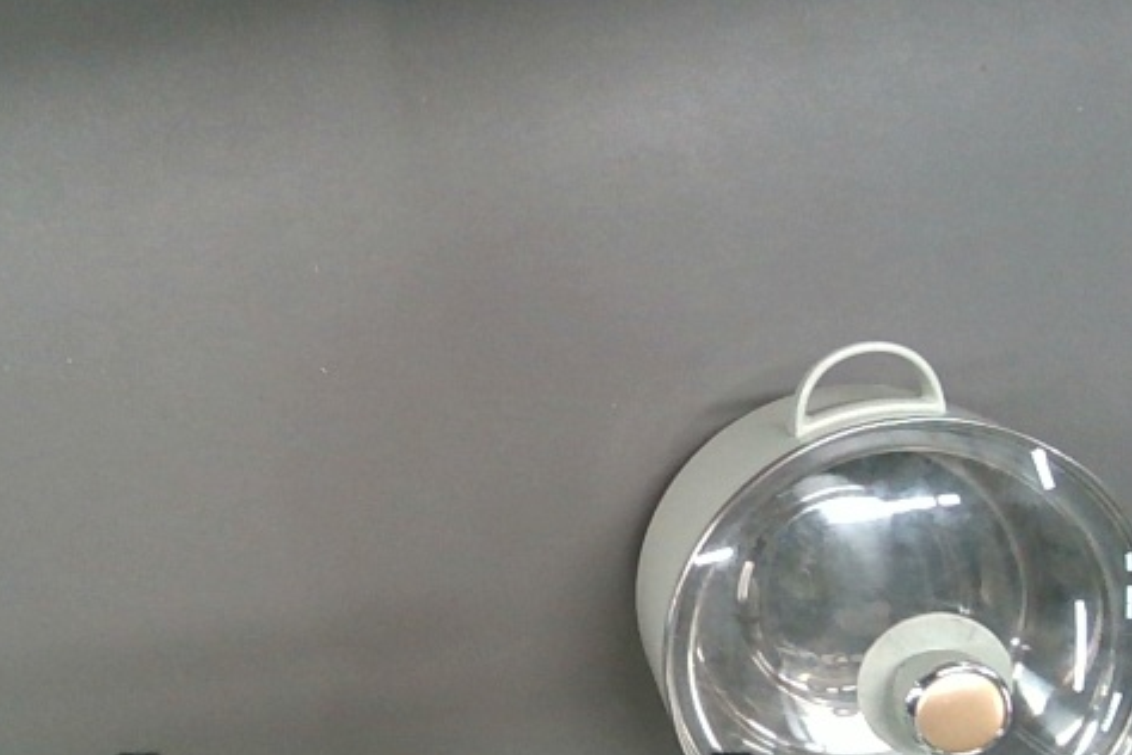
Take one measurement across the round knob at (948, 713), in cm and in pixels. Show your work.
True size ≈ 4.1 cm
Edges: (911, 713), (1011, 713)
Size in the image = 1011 − 911 = 100 px
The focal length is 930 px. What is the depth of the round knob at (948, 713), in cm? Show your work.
Depth = focal length × true size ÷ size in the image = 930 × 4.1 ÷ 100 = 38.1 cm
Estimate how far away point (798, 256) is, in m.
0.546
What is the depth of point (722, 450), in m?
0.513
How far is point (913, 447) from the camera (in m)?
0.441
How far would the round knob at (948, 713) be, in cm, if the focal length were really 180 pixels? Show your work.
Depth = focal length × true size ÷ size in the image = 180 × 4.1 ÷ 100 = 7.4 cm
